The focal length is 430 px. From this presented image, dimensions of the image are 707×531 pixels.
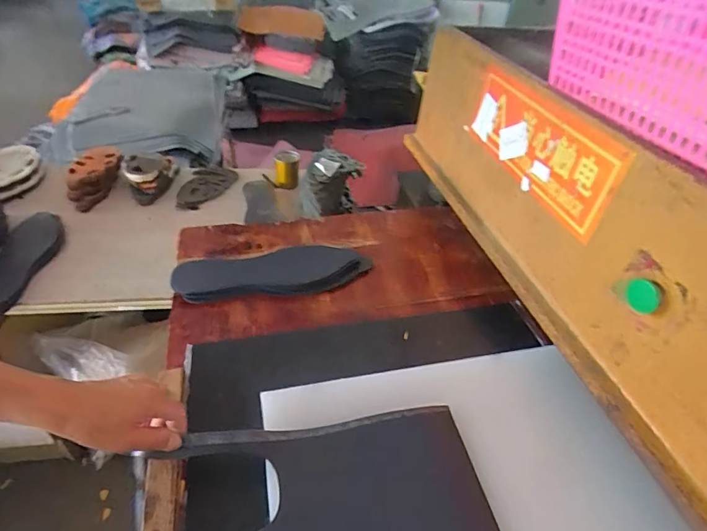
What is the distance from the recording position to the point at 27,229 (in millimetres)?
1047

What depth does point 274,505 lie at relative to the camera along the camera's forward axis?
0.479 metres

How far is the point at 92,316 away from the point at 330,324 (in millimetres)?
917

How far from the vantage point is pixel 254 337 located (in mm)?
683

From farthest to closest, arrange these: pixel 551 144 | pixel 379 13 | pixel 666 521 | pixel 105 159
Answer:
pixel 379 13, pixel 105 159, pixel 551 144, pixel 666 521

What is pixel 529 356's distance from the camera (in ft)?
2.074

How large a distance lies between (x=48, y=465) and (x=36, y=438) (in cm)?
14.5

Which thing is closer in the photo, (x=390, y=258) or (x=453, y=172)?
(x=390, y=258)

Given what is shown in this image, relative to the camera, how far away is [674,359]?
47.3 cm

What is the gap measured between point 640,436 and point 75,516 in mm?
1476

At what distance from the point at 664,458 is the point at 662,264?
0.701 ft

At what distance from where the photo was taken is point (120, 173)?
1.215 m

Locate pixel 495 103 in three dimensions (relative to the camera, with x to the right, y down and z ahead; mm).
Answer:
(244, -279, 740)

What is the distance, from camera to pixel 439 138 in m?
0.972

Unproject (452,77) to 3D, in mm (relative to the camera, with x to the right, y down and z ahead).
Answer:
(198, -377, 860)

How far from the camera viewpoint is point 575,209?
58.1 cm

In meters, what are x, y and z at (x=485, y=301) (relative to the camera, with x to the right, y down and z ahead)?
(0.237, 0.064, 0.772)

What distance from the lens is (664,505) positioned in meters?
0.453

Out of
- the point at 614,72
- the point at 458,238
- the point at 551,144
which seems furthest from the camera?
the point at 458,238

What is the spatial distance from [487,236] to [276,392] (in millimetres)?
457

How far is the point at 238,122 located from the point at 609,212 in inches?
92.88

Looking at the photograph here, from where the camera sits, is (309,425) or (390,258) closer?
(309,425)

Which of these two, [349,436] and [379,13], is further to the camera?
[379,13]
